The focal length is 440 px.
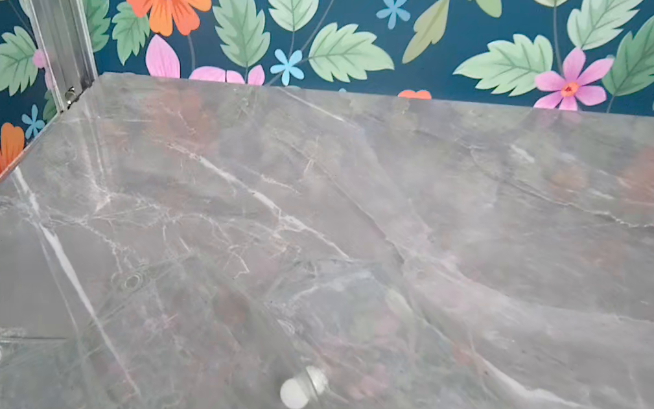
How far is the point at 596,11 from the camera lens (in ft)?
1.375

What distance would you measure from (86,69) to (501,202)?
41.5 cm

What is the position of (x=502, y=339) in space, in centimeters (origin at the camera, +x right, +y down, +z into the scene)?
(8.5, 6.4, 22.9)

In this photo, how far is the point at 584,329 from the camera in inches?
9.50

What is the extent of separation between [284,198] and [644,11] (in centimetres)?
33.2

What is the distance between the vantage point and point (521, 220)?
307mm

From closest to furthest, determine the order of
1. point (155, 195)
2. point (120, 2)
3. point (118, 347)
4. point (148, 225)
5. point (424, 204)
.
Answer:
1. point (118, 347)
2. point (148, 225)
3. point (155, 195)
4. point (424, 204)
5. point (120, 2)

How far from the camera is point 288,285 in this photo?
0.782 feet

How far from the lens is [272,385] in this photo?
0.624 feet

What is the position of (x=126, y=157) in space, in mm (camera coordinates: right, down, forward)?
(-154, -34, 316)

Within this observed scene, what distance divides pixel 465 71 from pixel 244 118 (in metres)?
0.213

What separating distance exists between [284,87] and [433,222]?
0.208 metres

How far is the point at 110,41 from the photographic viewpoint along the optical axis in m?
0.444

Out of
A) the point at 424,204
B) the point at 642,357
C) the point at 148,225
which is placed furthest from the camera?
the point at 424,204

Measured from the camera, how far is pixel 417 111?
41.3 centimetres

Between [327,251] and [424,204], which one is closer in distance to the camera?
[327,251]

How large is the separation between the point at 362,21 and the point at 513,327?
29.6 centimetres

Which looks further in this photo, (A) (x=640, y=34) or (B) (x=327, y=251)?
(A) (x=640, y=34)

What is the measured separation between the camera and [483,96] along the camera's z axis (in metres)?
0.458

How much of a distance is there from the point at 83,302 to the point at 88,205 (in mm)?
82

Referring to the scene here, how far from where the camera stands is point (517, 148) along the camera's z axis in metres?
0.379

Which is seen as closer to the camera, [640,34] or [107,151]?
[107,151]

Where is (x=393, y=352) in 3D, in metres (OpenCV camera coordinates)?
(0.031, 0.068, 0.214)
